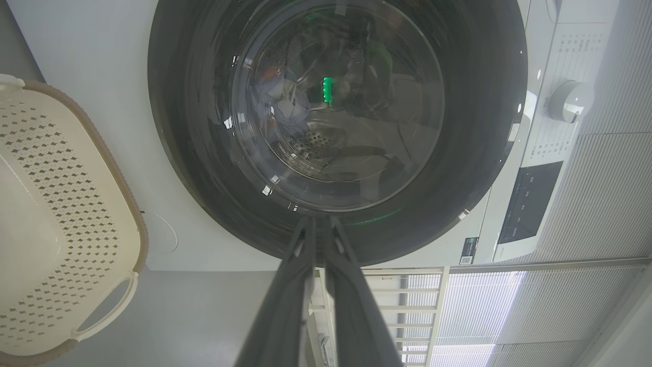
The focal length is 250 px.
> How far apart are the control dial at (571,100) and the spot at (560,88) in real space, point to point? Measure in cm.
2.2 cm.
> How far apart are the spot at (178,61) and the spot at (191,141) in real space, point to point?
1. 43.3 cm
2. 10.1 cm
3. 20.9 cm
2
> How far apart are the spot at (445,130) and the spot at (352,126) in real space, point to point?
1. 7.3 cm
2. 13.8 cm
2
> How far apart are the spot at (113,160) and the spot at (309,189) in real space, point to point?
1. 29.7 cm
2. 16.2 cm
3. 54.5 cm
1
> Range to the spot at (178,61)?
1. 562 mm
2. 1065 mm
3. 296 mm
3
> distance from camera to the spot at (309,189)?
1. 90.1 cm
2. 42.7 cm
2
